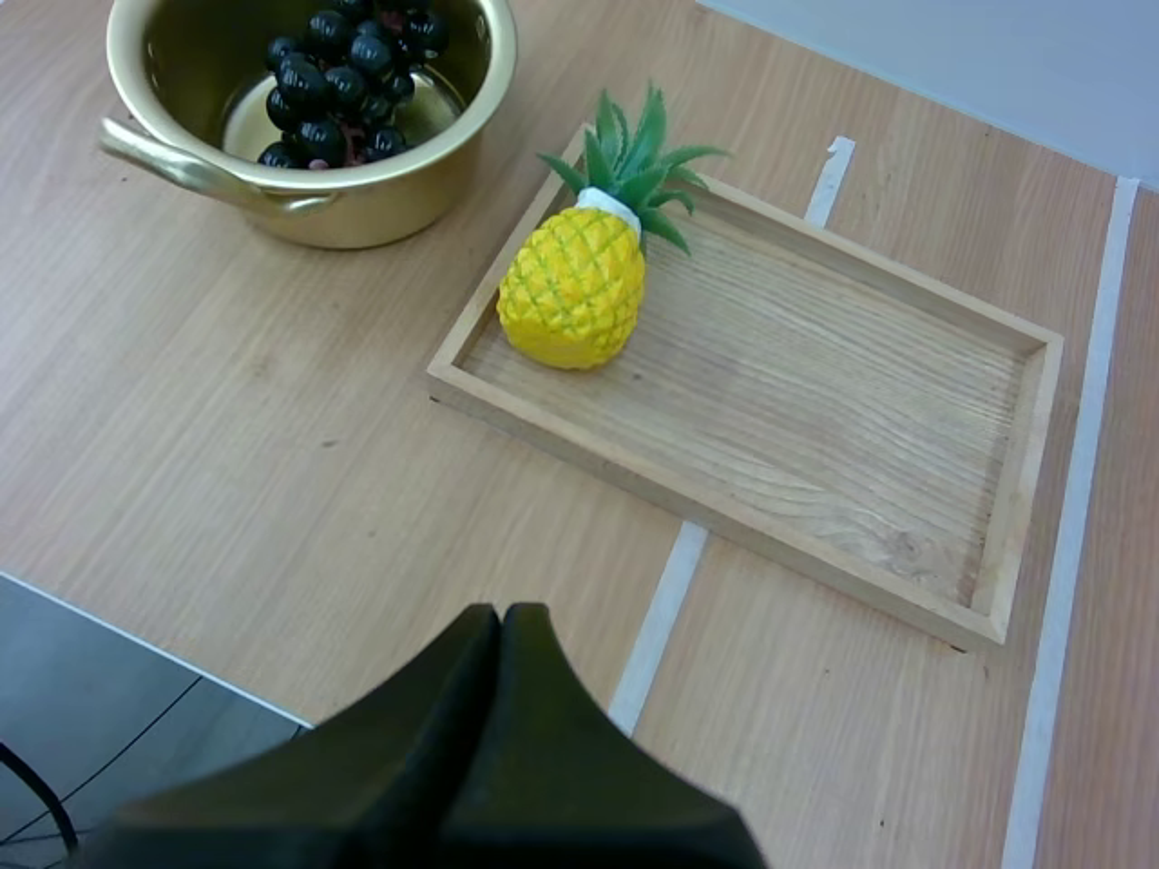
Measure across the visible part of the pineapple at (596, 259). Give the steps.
True span ≈ 12.4 cm
Opposite edges: (560, 365), (655, 90)
Span in the image = √((655 - 560)² + (365 - 90)²) = 291 px
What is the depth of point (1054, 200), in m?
0.404
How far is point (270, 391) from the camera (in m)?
0.313
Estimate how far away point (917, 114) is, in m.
0.416
